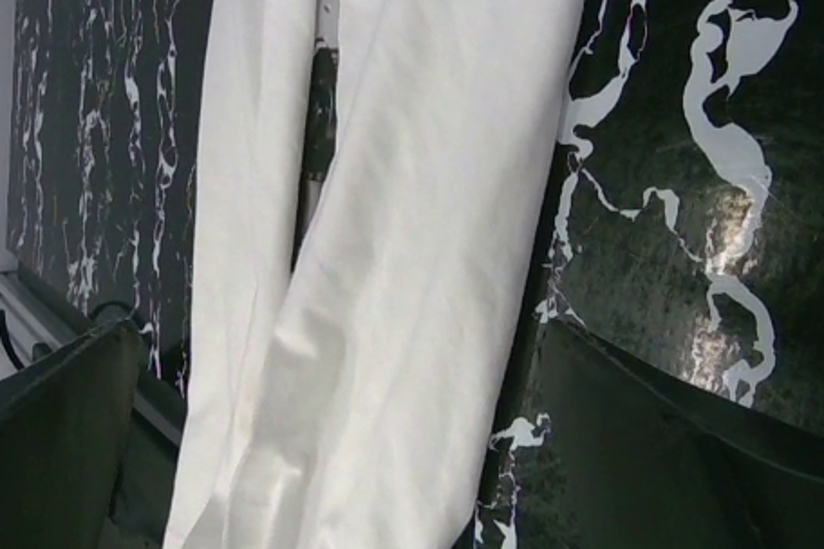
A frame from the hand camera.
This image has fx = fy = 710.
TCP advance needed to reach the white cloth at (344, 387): 0.061 m
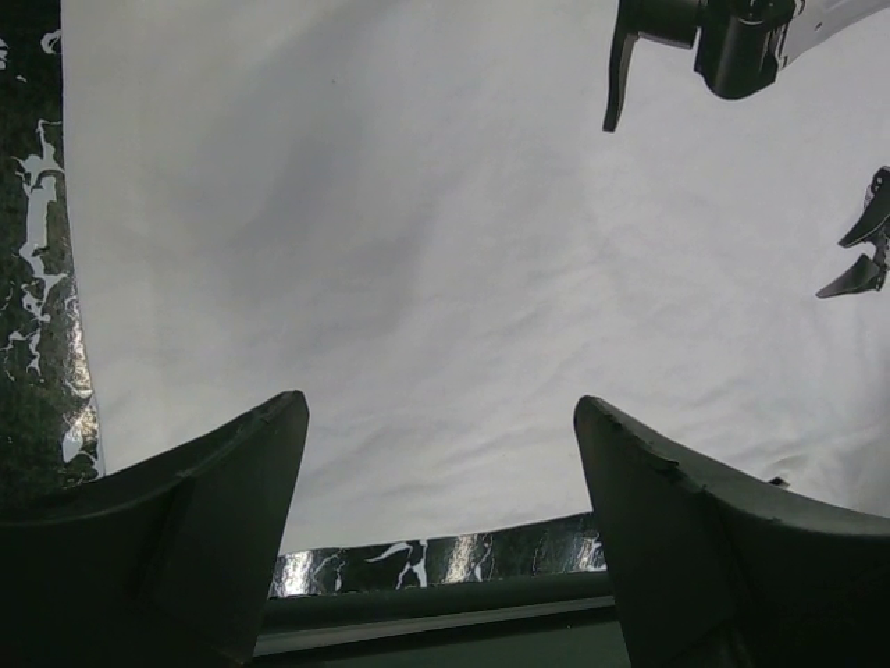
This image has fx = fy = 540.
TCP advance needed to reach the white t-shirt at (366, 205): 0.095 m
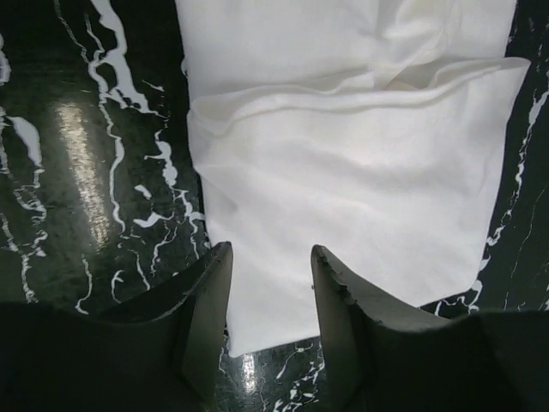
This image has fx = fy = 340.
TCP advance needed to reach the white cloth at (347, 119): 0.084 m
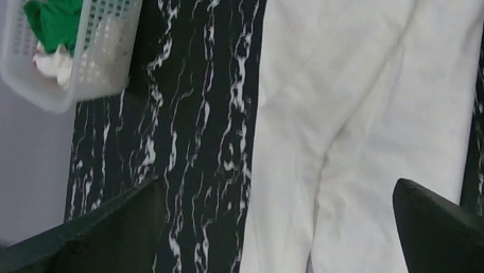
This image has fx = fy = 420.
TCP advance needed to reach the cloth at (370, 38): 0.238 m
